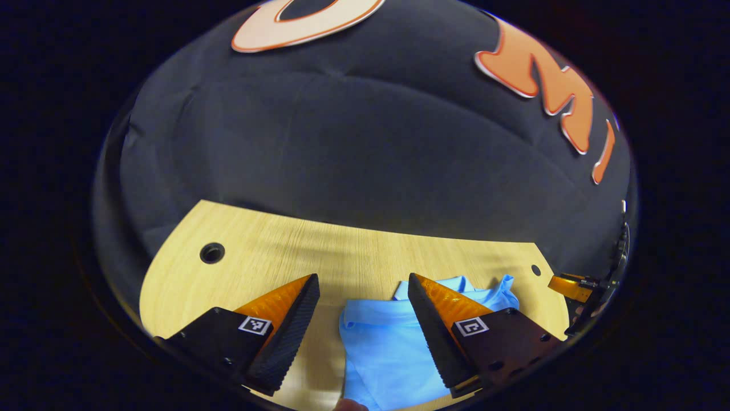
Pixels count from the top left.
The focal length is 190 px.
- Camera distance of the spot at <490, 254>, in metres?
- ~0.381 m
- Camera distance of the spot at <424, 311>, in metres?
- ~0.095 m
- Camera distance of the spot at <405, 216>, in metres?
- ~0.338 m
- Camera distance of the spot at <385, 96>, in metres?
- ~0.182 m
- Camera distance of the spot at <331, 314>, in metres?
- ~0.220 m
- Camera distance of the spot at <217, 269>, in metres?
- ~0.218 m
